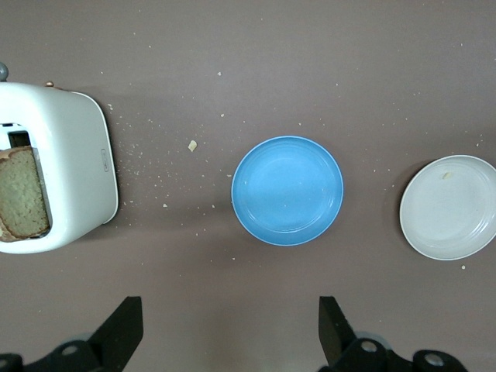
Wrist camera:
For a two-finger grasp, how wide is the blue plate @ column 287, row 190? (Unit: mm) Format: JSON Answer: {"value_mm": 200}
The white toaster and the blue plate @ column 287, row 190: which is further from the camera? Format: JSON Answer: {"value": "blue plate"}
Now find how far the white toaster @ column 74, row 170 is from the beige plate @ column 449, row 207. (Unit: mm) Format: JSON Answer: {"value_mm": 623}
